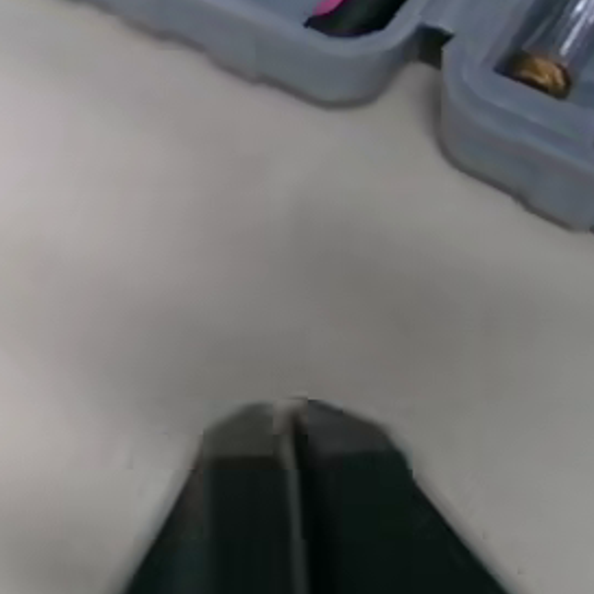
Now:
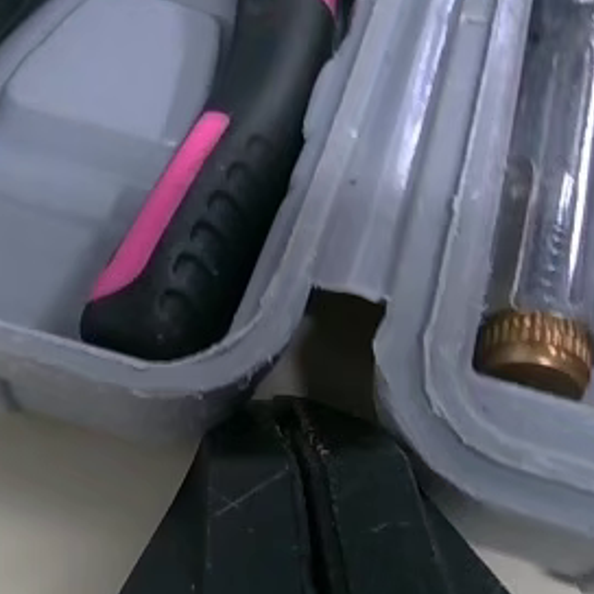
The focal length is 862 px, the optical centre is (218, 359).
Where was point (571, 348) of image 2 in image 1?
[554, 77]
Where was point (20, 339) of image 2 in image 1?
[274, 21]
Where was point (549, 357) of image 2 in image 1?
[542, 78]
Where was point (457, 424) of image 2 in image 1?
[472, 84]
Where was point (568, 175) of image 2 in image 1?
out of view
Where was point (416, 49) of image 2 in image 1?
out of view
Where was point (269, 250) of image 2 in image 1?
[404, 5]
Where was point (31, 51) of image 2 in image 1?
out of view
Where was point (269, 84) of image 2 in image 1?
out of view
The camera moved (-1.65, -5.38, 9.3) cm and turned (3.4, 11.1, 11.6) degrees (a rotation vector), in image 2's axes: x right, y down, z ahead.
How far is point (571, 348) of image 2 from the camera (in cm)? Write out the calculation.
In image 1: (554, 77)
Lens distortion: small
With the camera's turn undone = (554, 77) rotated by (-3.4, -11.1, -11.6) degrees = (317, 103)
Shift in x = 317 - 571 = -254 px
Pixels from centre = 317 - 218 = 99 px
Depth = (focal length * move right - pixels from centre * move ahead) / shift = (862 * (-1.65) - 99 * 9.3) / (-254) = (-1422.3 - 920.7) / (-254) = -2343 / (-254) = 9.2 cm
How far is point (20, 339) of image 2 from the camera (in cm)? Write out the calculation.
In image 1: (274, 21)
Lens distortion: small
With the camera's turn undone = (274, 21) rotated by (-3.4, -11.1, -11.6) degrees = (44, 87)
Shift in y = 87 - 339 = -252 px
Pixels from centre = 87 - 359 = -272 px
Depth = (focal length * move down - pixels from centre * move ahead) / shift = (862 * (-5.38) - (-272) * 9.3) / (-252) = (-4637.56 - (-2529.6)) / (-252) = -2107.96 / (-252) = 8.4 cm
